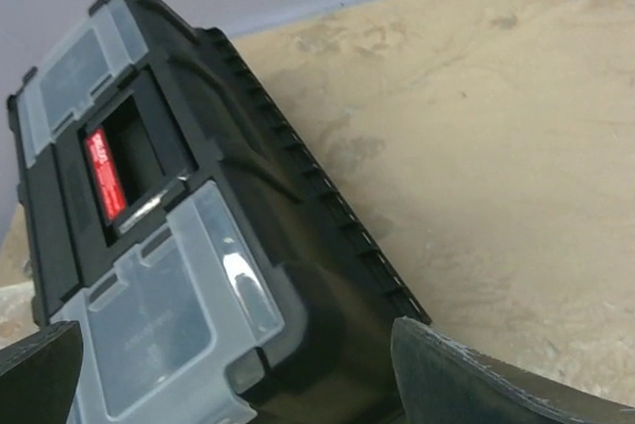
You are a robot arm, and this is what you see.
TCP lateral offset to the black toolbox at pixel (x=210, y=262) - 12 mm to the left
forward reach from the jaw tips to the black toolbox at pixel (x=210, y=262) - 100 mm
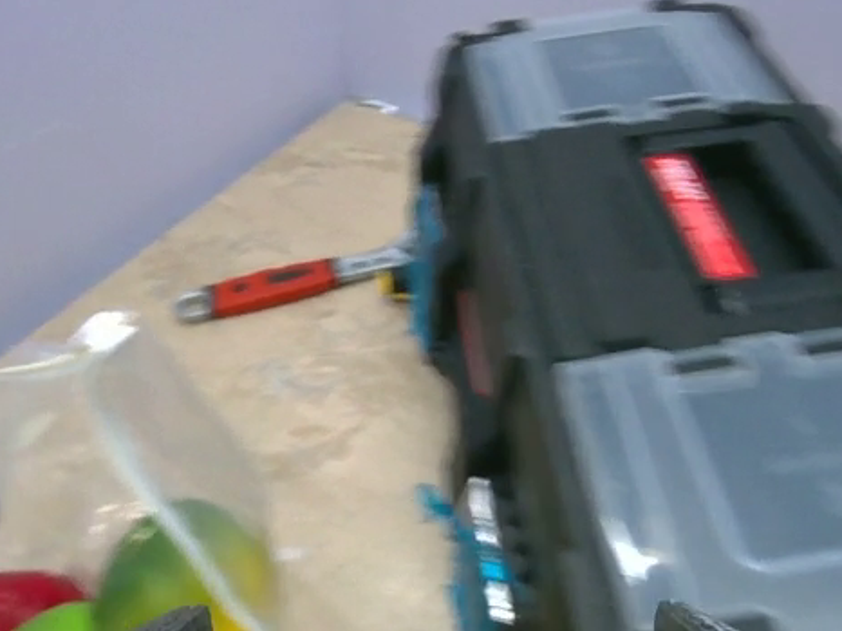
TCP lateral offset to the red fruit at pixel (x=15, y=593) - 189 mm to the left
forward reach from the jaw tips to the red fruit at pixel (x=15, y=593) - 130 mm
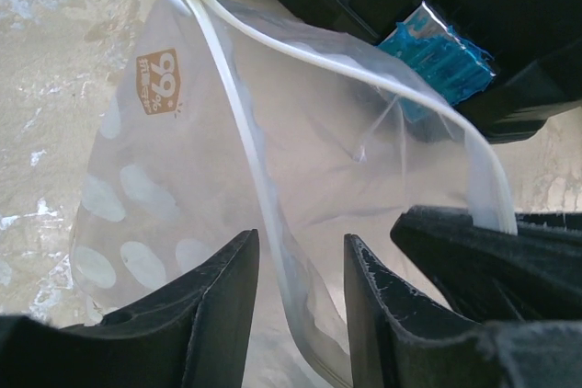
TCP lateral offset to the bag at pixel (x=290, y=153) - 20 mm to the left
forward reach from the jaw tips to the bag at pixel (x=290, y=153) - 166 mm
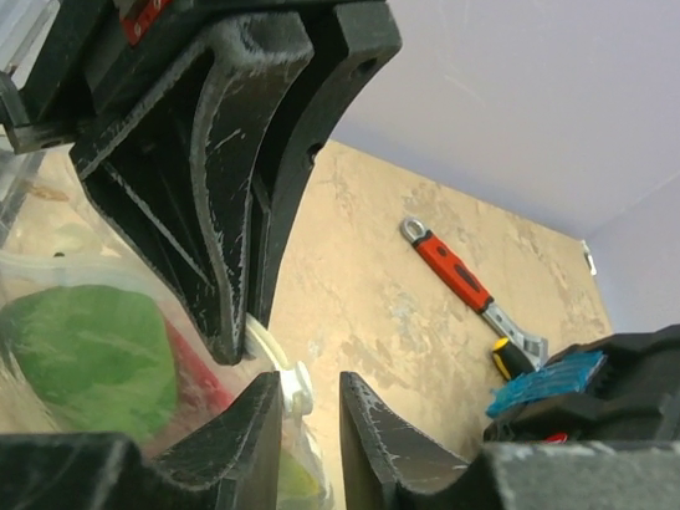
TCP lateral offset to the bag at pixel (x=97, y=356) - 83 mm to the left
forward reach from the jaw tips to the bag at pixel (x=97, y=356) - 44 mm
